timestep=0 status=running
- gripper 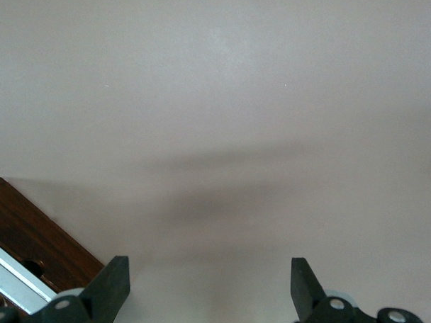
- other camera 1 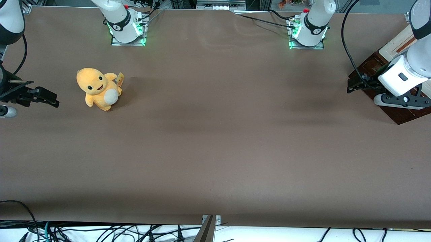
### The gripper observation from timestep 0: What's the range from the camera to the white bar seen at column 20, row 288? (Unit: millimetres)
about 419 millimeters

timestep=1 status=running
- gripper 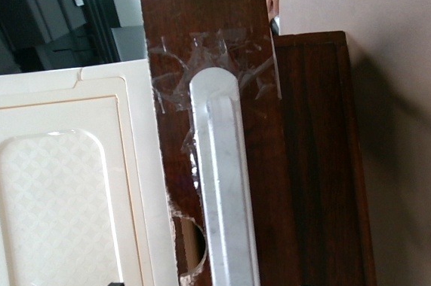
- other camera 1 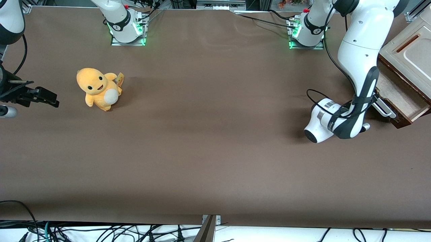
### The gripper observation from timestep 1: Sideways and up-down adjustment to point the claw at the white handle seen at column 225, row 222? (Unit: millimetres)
right by 9 millimeters, up by 31 millimeters

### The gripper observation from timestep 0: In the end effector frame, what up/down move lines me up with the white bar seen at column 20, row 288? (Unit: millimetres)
down by 184 millimeters

